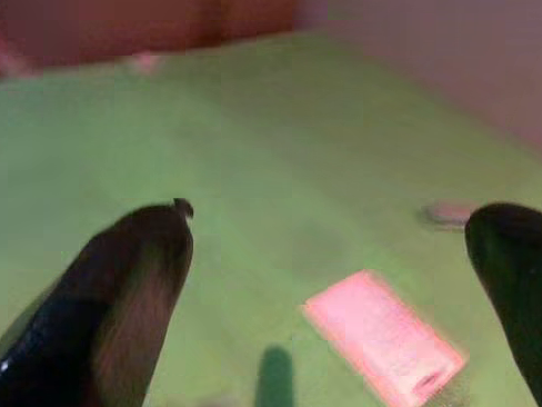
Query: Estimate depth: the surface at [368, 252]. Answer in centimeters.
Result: 30.7 centimeters
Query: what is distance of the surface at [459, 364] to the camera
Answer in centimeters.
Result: 24.8 centimeters
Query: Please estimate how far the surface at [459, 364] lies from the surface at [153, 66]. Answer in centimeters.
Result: 39.6 centimeters
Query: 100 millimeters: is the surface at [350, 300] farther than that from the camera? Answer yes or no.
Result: yes
